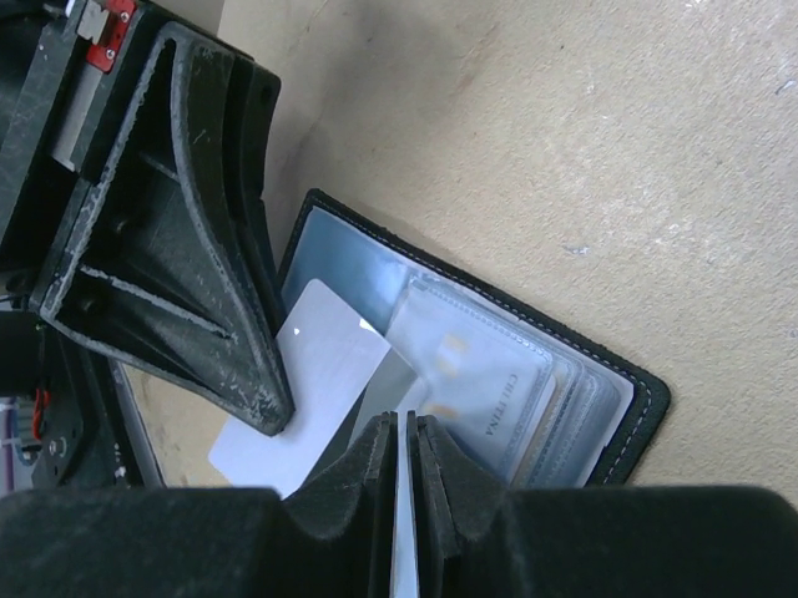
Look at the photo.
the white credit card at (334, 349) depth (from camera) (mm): 176
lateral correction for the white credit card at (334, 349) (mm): 22 left
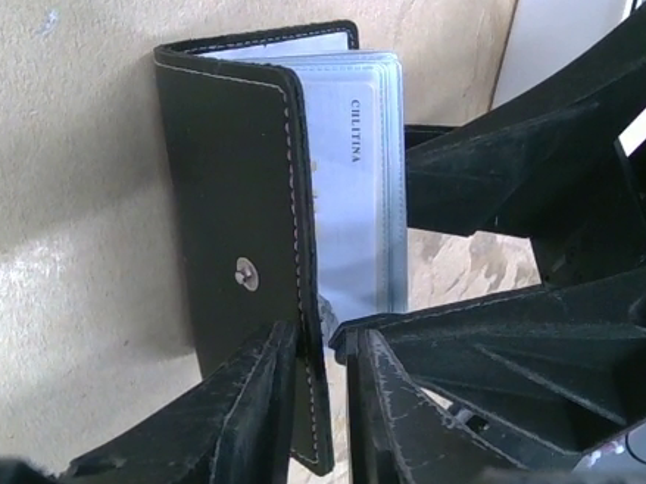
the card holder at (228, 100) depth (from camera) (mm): 151
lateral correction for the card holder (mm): 22 left
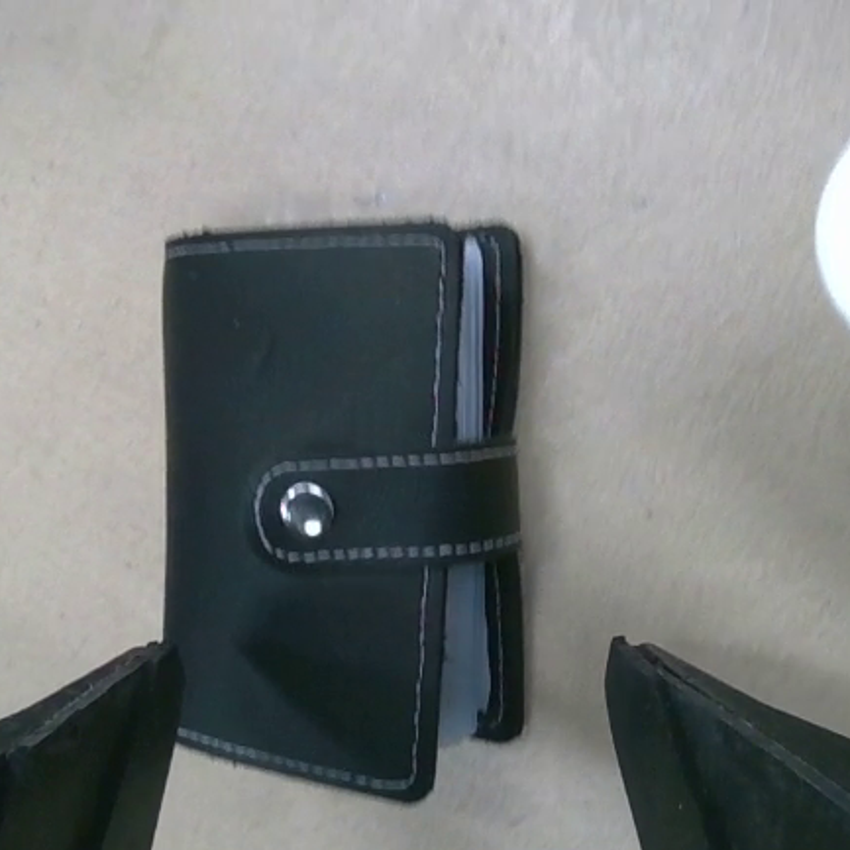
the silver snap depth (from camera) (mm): 155
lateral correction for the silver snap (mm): 15 left
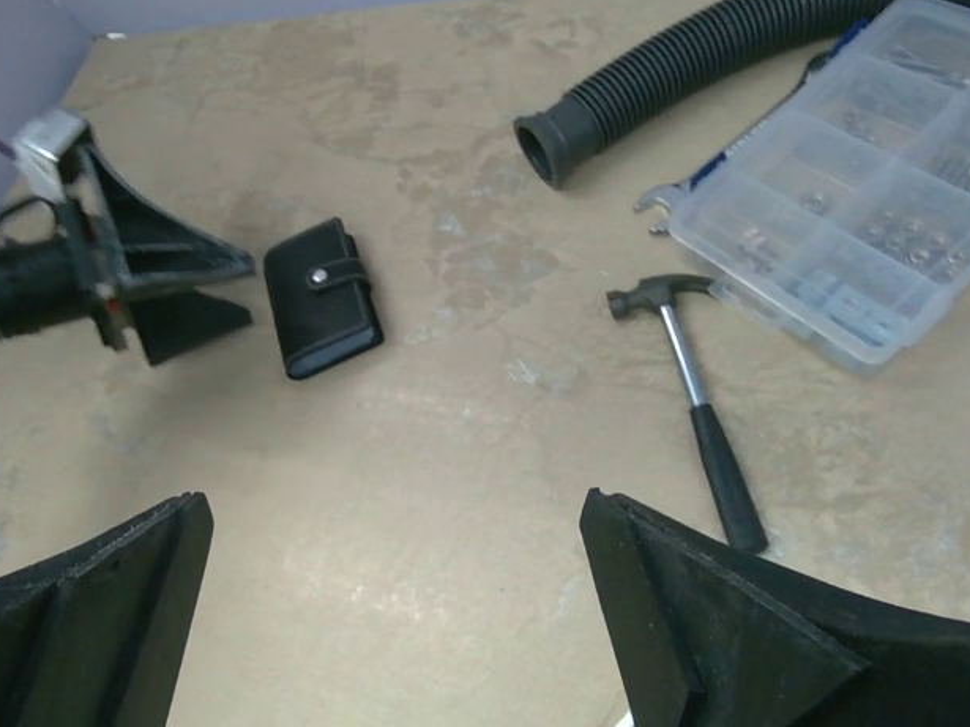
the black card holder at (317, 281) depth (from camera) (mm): 480
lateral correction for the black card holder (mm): 56 left
